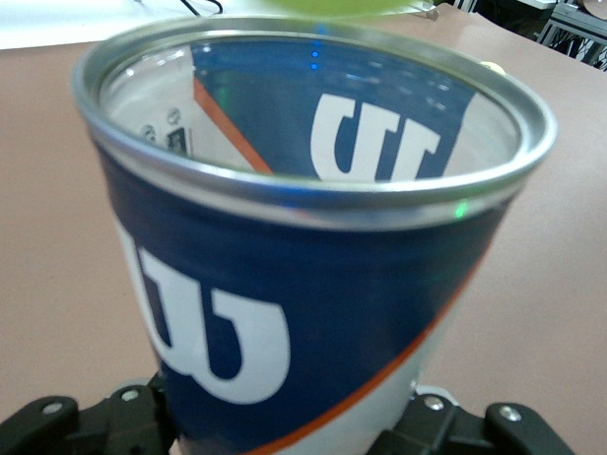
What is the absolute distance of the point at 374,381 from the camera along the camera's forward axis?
0.080 m

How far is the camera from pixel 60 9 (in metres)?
0.603

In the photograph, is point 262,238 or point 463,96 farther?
point 463,96

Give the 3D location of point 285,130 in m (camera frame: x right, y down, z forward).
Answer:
(-0.006, -0.034, 0.135)

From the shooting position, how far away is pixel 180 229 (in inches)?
2.58

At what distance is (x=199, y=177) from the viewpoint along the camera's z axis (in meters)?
0.058

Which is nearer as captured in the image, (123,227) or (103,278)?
(123,227)

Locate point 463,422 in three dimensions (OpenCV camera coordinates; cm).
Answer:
(4.1, 5.0, 9.6)

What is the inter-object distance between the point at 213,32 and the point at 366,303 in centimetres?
9.7

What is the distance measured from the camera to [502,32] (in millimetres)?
893

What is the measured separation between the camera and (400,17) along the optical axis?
85.5cm

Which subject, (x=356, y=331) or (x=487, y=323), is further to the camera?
(x=487, y=323)

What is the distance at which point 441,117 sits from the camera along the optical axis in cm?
11.6

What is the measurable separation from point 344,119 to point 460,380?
8.03 inches

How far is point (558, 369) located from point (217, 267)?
29.6 cm

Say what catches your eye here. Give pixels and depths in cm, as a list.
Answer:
- can [287, 283]: 6.6 cm

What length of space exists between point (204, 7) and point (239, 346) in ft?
2.578

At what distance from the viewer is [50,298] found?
25.1cm
